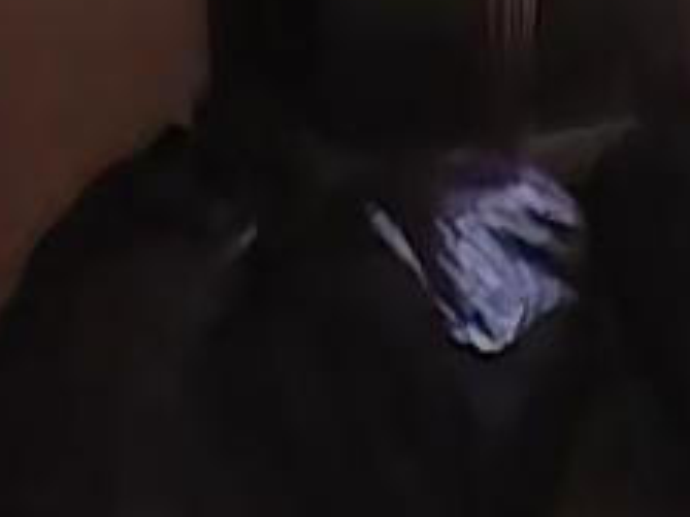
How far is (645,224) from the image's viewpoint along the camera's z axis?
113.6 cm

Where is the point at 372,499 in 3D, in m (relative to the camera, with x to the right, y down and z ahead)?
(0.015, 0.132, 0.967)

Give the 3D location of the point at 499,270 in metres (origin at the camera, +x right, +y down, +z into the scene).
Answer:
(0.088, 0.007, 1.007)

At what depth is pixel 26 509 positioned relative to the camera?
1.055m

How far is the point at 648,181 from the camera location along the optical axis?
44.13 inches

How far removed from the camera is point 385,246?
0.875 metres

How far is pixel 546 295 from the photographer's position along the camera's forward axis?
3.421 ft

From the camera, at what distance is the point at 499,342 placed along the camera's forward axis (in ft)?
3.244

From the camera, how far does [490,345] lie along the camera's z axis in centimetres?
98.4

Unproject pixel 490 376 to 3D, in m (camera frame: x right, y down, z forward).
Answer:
(0.083, 0.067, 1.008)

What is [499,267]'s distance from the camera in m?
1.008

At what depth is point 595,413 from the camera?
115.7 cm
